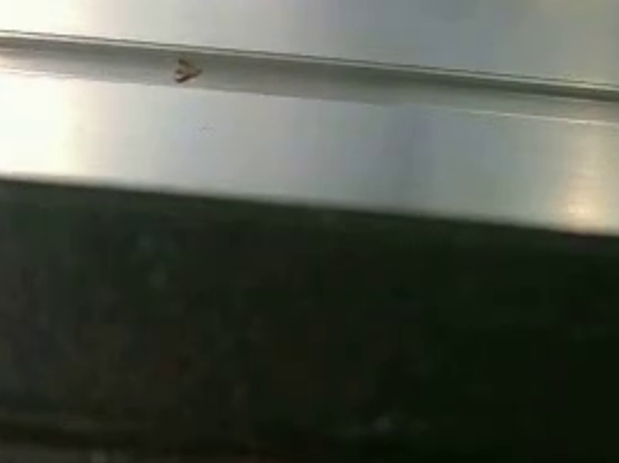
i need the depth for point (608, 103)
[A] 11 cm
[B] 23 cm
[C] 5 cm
[B]
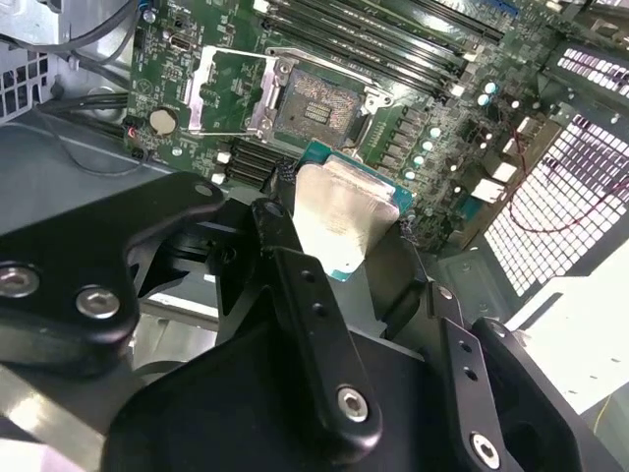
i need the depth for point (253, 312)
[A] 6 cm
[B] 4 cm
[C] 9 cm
[C]
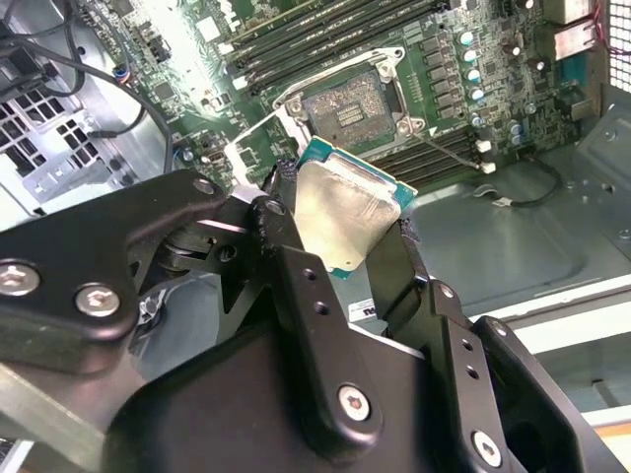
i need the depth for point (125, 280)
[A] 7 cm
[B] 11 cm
[A]
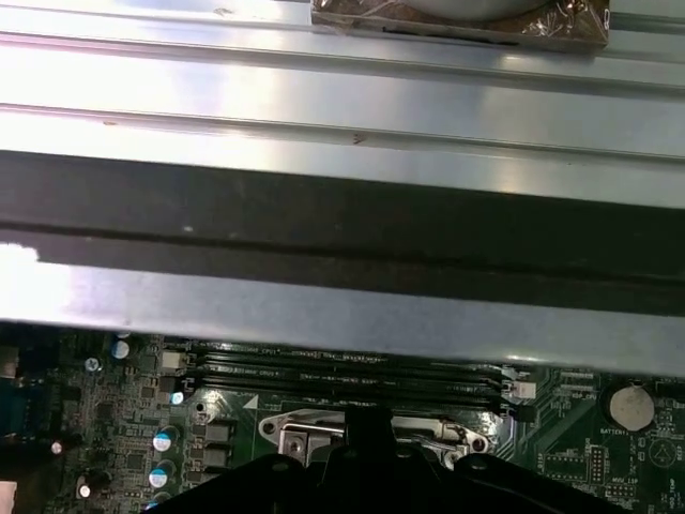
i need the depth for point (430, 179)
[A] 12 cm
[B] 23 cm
[B]
